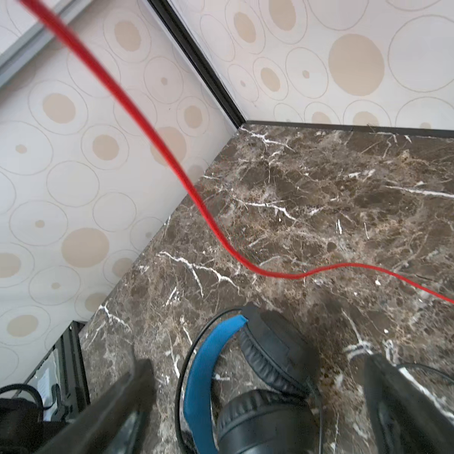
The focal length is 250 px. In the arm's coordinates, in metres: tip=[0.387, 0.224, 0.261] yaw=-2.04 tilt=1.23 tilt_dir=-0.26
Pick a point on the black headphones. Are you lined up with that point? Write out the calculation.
Black headphones: at (267, 421)
Spot straight below the gripper: (381, 423)
Error right in the image ≈ -0.084 m
Error up in the image ≈ 0.000 m
Image right, in the arm's axes = (cos(yaw), sin(yaw)) = (cos(-2.04), sin(-2.04)) = (-0.452, -0.892)
Image up, in the arm's axes = (-sin(yaw), cos(yaw)) = (0.892, -0.452)
Move = error right · image right + error up · image up = -0.084 · (-0.452, -0.892) + 0.000 · (0.892, -0.452) = (0.038, 0.075) m
Goal = tip + move = (0.387, 0.224) + (0.038, 0.075) = (0.425, 0.299) m
Distance to move = √(0.038² + 0.075²) = 0.084 m
Lined up (within 0.02 m)? 0.084 ≥ 0.02, so no
